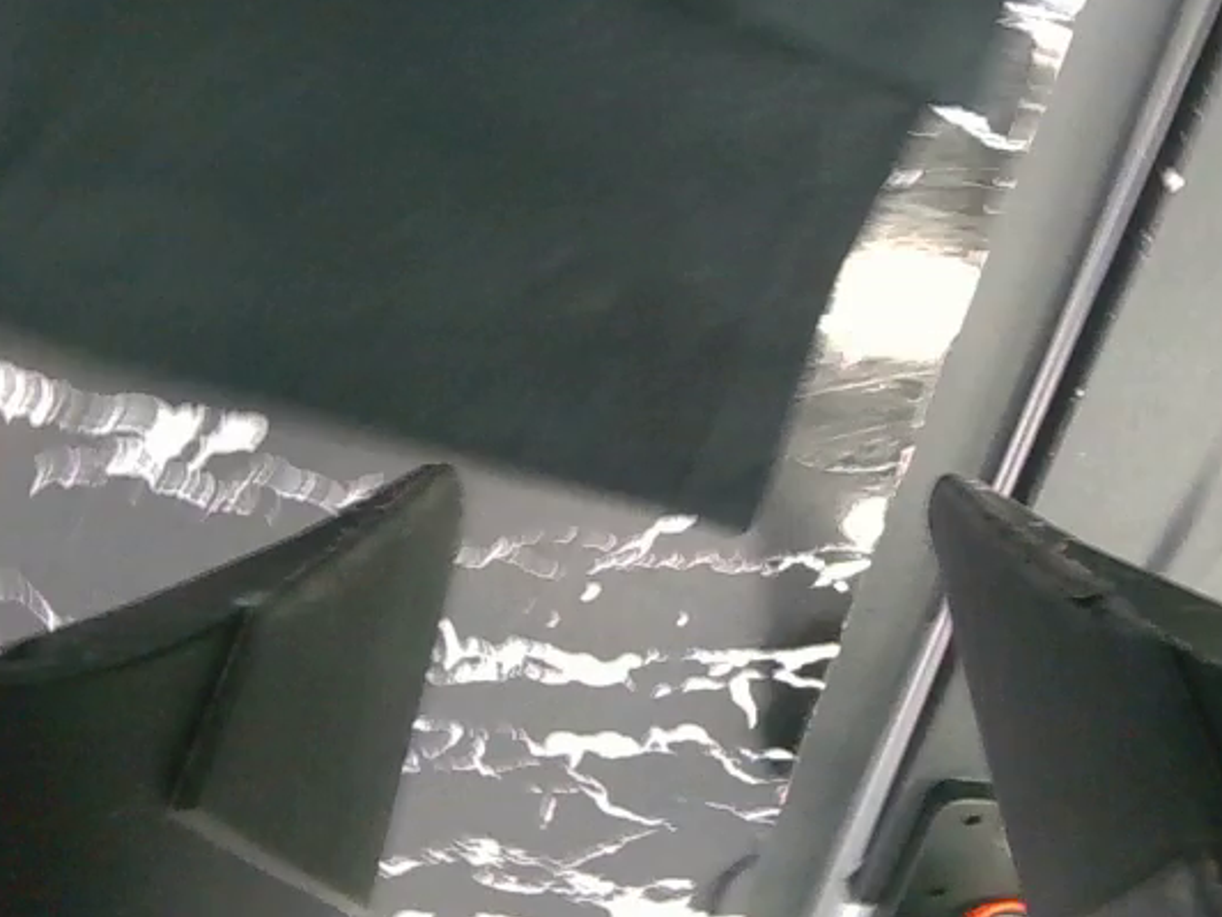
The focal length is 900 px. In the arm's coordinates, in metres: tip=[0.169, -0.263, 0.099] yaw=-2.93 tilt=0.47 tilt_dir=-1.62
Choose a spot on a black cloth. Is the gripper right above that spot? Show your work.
Black cloth: pixel (478, 139)
Going straight down, the gripper lands at: (656, 322)
Gap right in the image ≈ -0.041 m
Gap up in the image ≈ 0.045 m
Image right, in the arm's axes = (cos(yaw), sin(yaw)) = (cos(-2.93), sin(-2.93)) = (-0.978, -0.210)
Image up, in the arm's axes = (-sin(yaw), cos(yaw)) = (0.210, -0.978)
Move = gap right * image right + gap up * image up = -0.041 * (-0.978, -0.210) + 0.045 * (0.210, -0.978) = (0.050, -0.035) m
Target = tip + move = (0.169, -0.263) + (0.050, -0.035) = (0.219, -0.298) m
Length of the move = sqrt(0.050^2 + (-0.035)^2) = 0.061 m
Lined up (within 0.02 m)? 0.061 >= 0.02, so no
